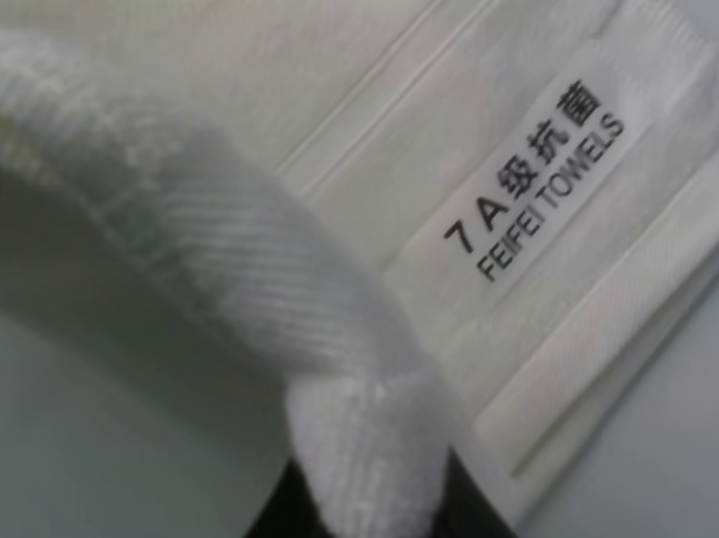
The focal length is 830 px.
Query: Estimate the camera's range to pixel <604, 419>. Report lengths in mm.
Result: 241 millimetres, roughly.
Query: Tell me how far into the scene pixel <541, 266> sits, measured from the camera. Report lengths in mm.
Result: 235 millimetres or so.
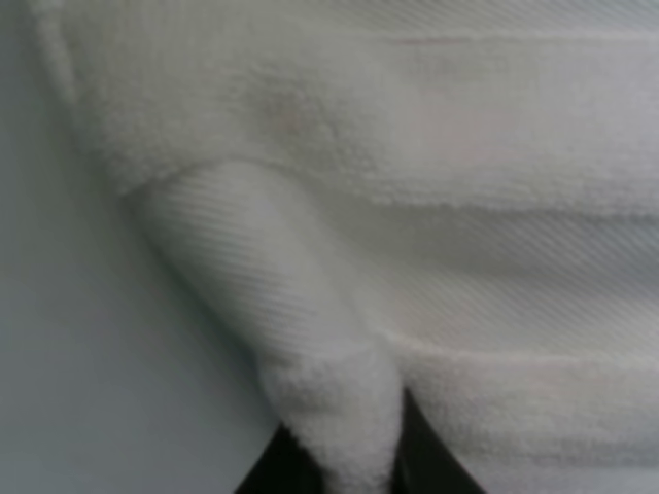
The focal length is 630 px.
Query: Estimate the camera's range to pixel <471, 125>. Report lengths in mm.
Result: 96 millimetres, roughly.
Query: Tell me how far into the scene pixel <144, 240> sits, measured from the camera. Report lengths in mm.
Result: 105 millimetres or so.
